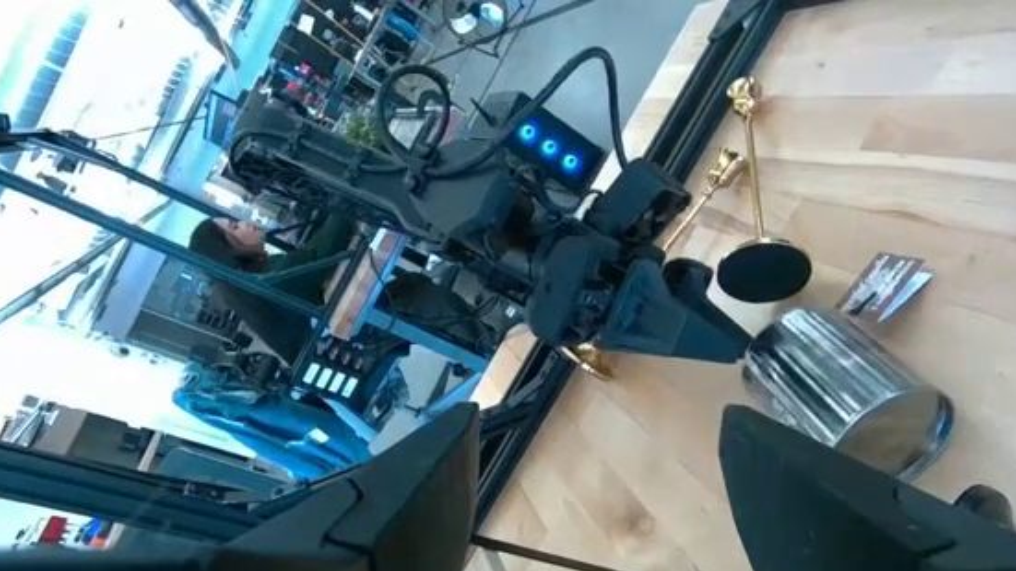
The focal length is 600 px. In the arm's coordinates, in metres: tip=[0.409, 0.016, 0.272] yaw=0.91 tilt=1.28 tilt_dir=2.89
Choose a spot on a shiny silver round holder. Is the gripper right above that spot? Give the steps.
Shiny silver round holder: pixel (841, 393)
Spot straight below the gripper: right of the image
Error right in the image ≈ -0.049 m
Error up in the image ≈ 0.124 m
Image right, in the arm's axes = (cos(yaw), sin(yaw)) = (cos(0.91), sin(0.91)) = (0.614, 0.790)
Image up, in the arm's axes = (-sin(yaw), cos(yaw)) = (-0.790, 0.614)
Move = error right × image right + error up × image up = -0.049 × (0.614, 0.790) + 0.124 × (-0.790, 0.614) = (-0.128, 0.037) m
New position = tip + move = (0.409, 0.016) + (-0.128, 0.037) = (0.281, 0.053) m
Distance to move = √((-0.128)² + 0.037²) = 0.133 m
Lined up (within 0.02 m)? 0.133 ≥ 0.02, so no
